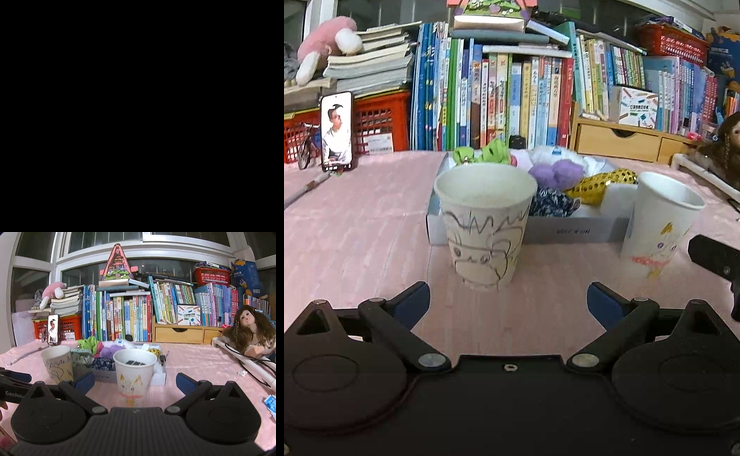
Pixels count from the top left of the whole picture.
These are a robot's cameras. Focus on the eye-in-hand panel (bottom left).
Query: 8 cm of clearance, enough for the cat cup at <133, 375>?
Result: yes
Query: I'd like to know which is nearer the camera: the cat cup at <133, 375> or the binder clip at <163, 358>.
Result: the cat cup
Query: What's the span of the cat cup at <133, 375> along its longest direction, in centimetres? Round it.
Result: 9 cm
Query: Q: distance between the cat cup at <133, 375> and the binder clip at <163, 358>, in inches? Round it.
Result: 7 in
